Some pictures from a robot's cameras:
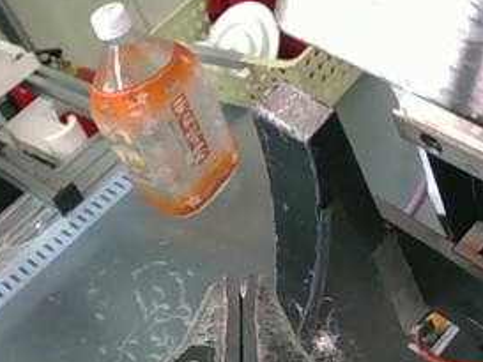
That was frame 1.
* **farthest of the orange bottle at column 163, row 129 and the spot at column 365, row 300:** the orange bottle at column 163, row 129
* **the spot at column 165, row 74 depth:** 25.2 inches
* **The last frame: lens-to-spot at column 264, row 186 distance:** 28.1 inches
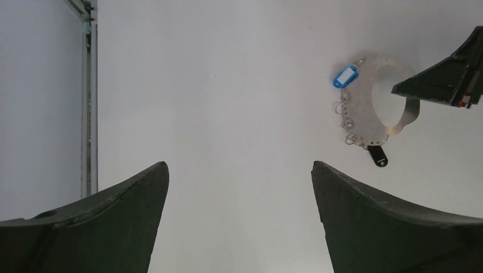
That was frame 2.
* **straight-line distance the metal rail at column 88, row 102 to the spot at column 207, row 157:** 11.3 inches
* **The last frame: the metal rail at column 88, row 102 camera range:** 20.0 inches
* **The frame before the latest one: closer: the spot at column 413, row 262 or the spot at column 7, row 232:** the spot at column 413, row 262
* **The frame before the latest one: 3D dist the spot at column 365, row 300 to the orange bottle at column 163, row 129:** 18.4 inches
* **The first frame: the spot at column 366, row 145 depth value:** 27.9 inches
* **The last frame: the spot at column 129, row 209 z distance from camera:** 3.9 inches
